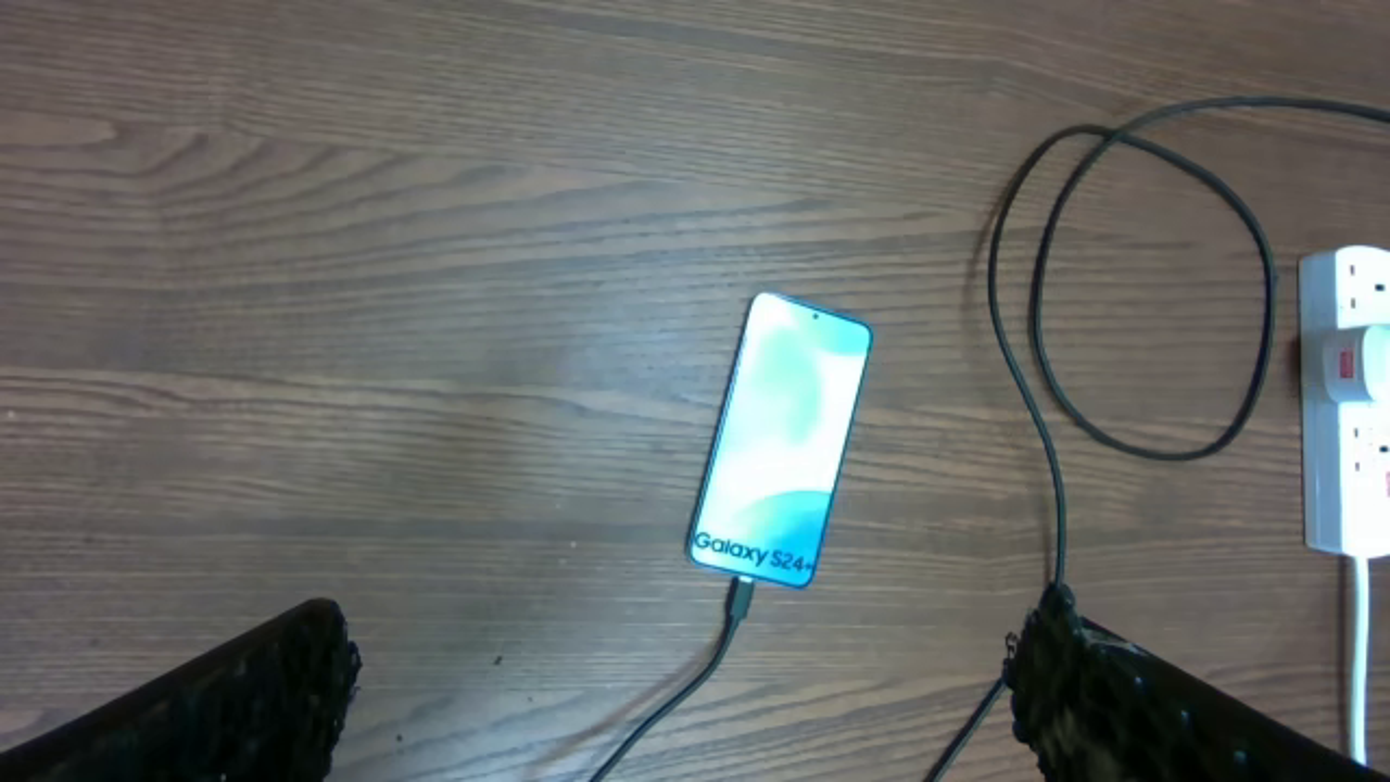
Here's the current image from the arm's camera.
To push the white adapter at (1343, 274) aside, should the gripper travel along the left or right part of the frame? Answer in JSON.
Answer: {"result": "right"}
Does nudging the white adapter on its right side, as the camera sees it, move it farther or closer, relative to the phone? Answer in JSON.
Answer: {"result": "closer"}
